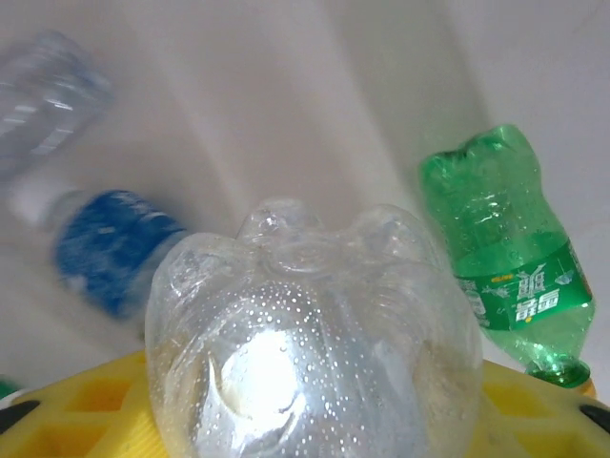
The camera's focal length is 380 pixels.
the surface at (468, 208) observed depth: 19.3 centimetres
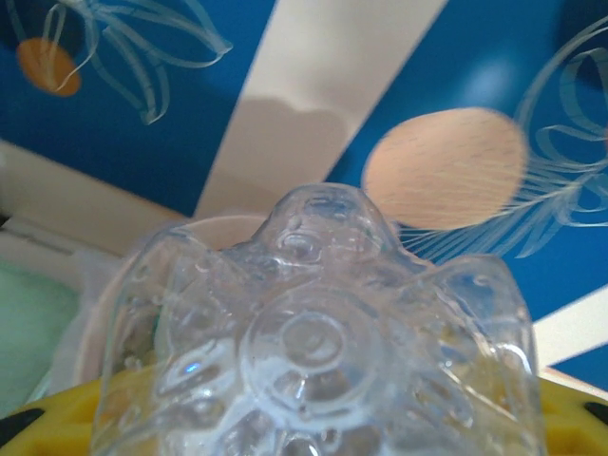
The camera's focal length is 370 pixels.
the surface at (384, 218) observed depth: 47.0 centimetres
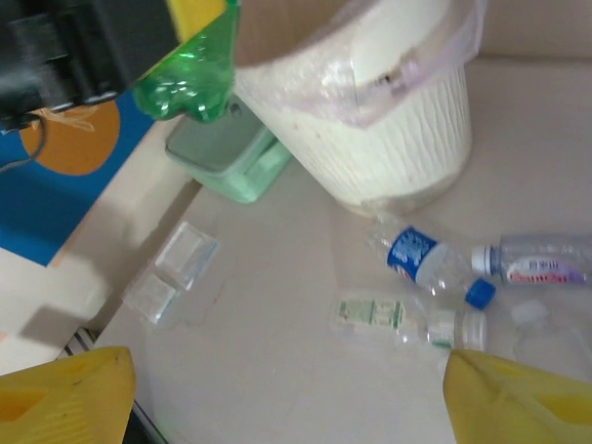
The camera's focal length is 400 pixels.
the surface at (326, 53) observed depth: 31.0 centimetres
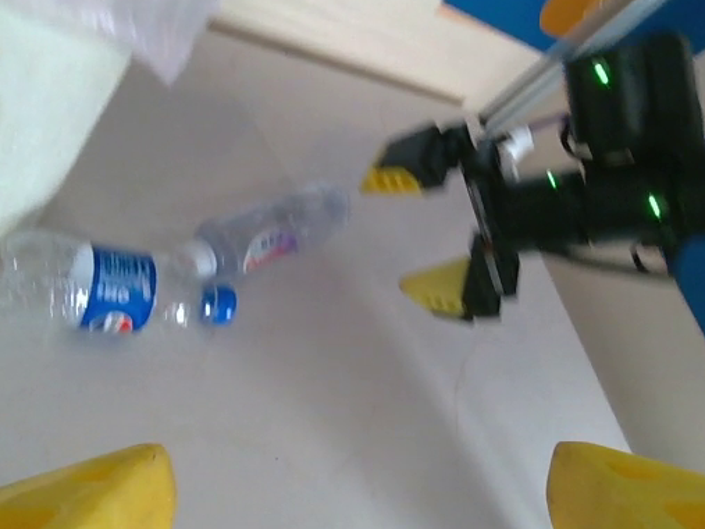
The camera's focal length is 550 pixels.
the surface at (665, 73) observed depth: 30.7 centimetres
